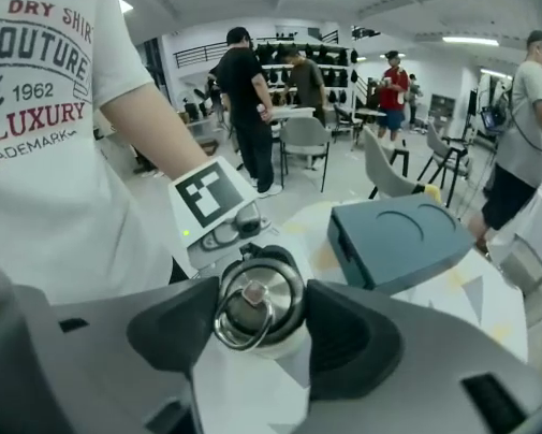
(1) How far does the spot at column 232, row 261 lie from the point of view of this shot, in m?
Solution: Roughly 0.173 m.
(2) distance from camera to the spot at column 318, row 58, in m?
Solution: The depth is 2.037 m.
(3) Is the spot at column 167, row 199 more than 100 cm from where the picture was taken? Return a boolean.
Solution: True
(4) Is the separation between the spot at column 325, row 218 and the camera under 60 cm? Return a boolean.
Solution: True
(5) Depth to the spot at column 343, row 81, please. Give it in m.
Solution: I'd say 2.329 m.
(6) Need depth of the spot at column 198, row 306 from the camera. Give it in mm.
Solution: The depth is 81 mm.
